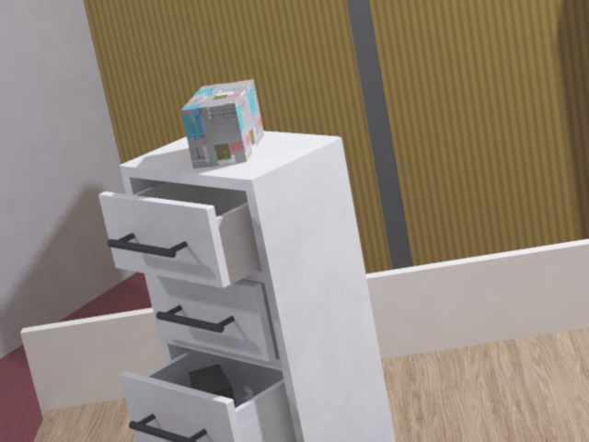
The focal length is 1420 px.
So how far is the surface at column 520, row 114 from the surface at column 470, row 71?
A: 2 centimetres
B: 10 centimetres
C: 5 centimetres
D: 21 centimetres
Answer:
D
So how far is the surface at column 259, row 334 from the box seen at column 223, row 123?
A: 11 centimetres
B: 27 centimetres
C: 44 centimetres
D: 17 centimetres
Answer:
B
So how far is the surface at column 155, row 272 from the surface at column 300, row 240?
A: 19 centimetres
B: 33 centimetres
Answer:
A
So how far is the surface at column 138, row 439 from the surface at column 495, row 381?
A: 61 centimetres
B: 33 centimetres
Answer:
A
